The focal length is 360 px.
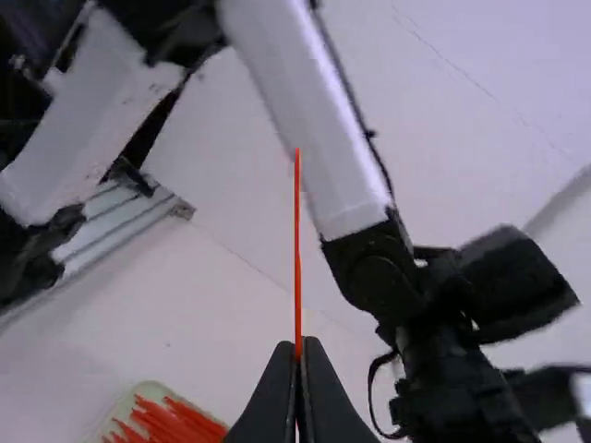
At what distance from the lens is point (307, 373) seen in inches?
2.86

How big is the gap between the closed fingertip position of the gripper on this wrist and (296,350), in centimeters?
0.8

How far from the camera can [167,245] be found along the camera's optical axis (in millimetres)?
725

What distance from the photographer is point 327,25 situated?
0.68 metres

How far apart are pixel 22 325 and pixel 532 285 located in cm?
52.8

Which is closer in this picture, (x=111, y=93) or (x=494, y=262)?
(x=494, y=262)

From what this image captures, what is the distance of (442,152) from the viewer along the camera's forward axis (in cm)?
73.6

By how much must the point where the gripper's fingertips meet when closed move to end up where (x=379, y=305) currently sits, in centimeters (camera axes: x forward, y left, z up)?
(15.9, -5.7, -2.1)

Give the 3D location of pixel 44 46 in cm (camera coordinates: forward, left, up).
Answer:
(66.5, 46.7, 33.2)

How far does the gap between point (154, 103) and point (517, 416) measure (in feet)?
1.07

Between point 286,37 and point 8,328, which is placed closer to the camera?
point 286,37

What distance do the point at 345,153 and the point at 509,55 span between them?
2.034 ft

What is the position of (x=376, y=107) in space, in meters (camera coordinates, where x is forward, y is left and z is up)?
(0.719, -0.158, 0.236)

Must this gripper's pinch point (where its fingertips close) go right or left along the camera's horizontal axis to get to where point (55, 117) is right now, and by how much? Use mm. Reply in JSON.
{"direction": "left", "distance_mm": 189}

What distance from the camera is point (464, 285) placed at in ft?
0.82

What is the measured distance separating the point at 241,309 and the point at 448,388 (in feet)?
1.83

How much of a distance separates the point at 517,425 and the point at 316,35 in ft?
0.81

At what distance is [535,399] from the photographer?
201mm

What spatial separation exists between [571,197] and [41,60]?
1.08m

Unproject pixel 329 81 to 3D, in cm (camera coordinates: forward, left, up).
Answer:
(23.5, -2.1, 9.4)

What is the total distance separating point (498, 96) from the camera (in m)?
0.69

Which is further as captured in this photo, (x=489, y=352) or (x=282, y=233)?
(x=282, y=233)

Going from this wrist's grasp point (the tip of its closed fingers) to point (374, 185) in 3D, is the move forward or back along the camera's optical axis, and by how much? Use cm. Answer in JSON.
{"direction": "forward", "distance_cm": 14.7}

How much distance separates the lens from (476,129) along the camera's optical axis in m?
0.71

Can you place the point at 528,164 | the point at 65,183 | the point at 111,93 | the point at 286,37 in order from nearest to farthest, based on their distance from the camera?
the point at 286,37, the point at 111,93, the point at 65,183, the point at 528,164

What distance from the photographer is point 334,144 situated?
0.785ft

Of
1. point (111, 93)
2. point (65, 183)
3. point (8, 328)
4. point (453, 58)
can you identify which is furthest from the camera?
point (453, 58)
